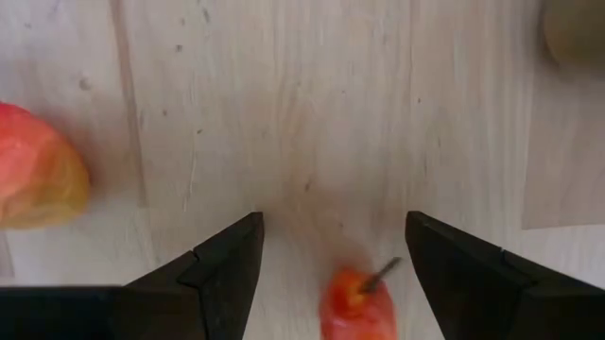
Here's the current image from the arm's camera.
Depth of the spot at x=418, y=275 from the viewer? No need to be exact. around 95 mm
Can you tell how far the spot at x=407, y=76 is from the camera? No need to be exact. around 106 mm
does the spot at x=230, y=140 sit further than 72 mm away from the lens
(Y/N) Y
quick q: the spot at x=388, y=75 under 55 mm from the cam? (Y/N) N
So how far away from us is the spot at x=444, y=79 in this picture? No need to be exact. around 107 mm
